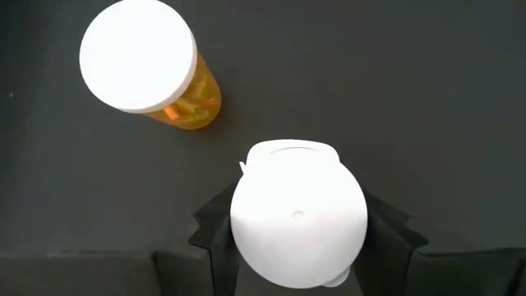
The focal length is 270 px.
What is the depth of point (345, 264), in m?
0.080
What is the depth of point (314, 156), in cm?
8.3
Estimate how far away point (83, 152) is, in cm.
17.4
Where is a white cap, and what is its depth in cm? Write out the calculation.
Location: (137, 58)
Edges: (80, 56), (196, 56)
Size in the image = 196 − 80 = 116 px
Real size ≈ 4.8 cm
Distance from the camera = focal length × real size ÷ size in the image = 270 × 4.8 ÷ 116 = 11.2 cm
